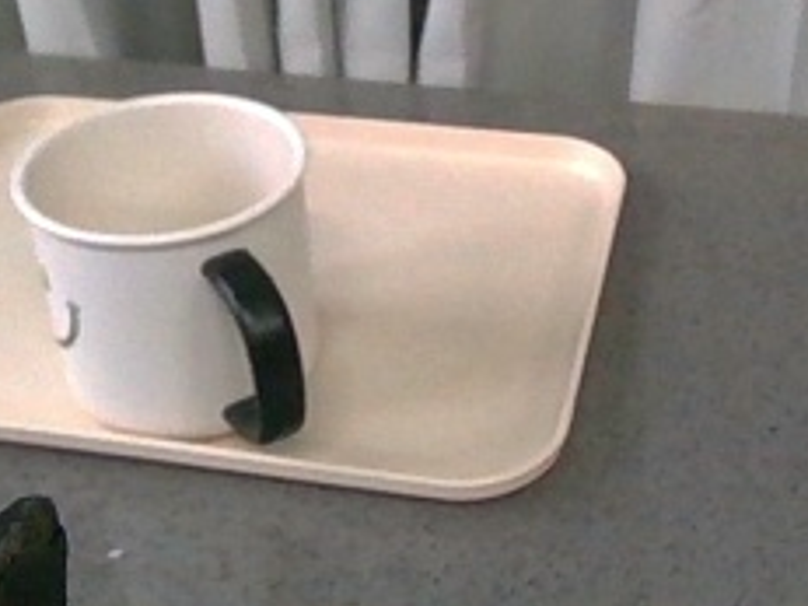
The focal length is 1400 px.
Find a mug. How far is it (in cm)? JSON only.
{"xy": [159, 201], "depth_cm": 50.5}
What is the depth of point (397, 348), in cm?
51.2
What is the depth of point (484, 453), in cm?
46.3
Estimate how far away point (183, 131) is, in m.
0.494
